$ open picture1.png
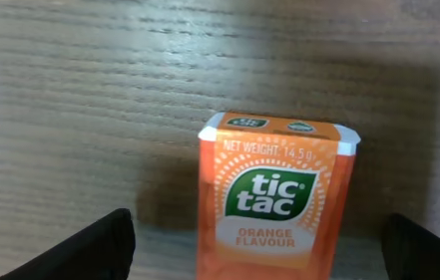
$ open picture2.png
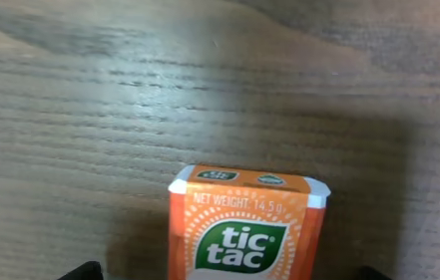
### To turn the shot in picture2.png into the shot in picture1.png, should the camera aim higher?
No

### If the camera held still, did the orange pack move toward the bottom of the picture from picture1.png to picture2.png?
Yes

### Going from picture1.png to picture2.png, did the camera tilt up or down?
Up

